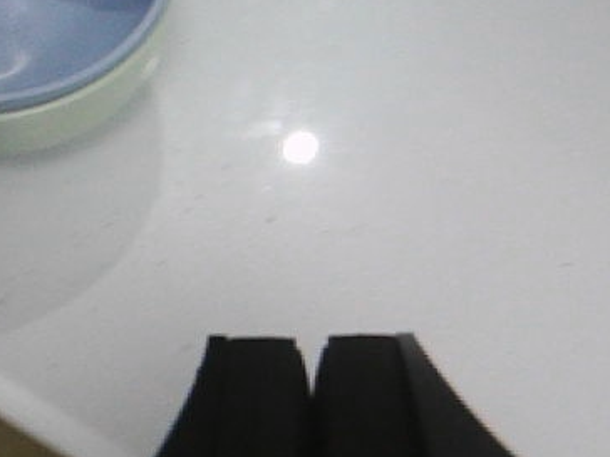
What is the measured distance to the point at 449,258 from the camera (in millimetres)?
337

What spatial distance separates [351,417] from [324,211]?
0.25 m

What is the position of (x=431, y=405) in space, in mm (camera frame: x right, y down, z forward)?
(14, 20, 96)

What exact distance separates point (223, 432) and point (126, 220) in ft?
0.83

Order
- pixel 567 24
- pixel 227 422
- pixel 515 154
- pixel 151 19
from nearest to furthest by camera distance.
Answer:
pixel 227 422, pixel 151 19, pixel 515 154, pixel 567 24

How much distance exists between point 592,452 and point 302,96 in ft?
0.61

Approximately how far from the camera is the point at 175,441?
0.299 ft

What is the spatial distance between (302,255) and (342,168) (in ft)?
0.15

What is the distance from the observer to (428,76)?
1.251 feet

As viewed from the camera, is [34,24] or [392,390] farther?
[34,24]

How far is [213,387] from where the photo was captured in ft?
0.33

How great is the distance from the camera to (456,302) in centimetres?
32.8

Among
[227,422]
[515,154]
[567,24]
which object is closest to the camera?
[227,422]

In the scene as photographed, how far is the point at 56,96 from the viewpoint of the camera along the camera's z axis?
295mm

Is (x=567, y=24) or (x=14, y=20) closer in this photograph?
(x=14, y=20)

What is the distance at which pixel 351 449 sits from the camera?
0.09 m

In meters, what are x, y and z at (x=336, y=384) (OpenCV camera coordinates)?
(0.004, 0.019, 0.103)

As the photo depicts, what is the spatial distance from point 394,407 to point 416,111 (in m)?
0.28

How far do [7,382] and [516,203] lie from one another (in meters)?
0.21

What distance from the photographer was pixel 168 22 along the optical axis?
0.39 m

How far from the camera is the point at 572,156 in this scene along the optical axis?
0.36 meters

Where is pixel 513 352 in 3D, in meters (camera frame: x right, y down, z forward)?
(0.079, 0.047, 0.320)
